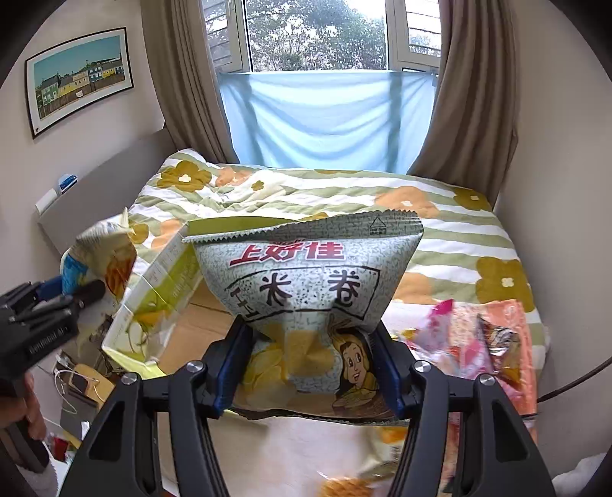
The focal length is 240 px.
Prompt: Which of the two, point <251, 99> or point <396, 433>, is further from the camera?
Response: Point <251, 99>

Prompt: Point <333, 306> — depth?
Response: 0.083 m

Prompt: Depth reading at point <155, 164>?
Response: 1.188 m

Prompt: Identify the one closer to the camera: point <357, 156> or point <250, 310>.
Response: Point <250, 310>

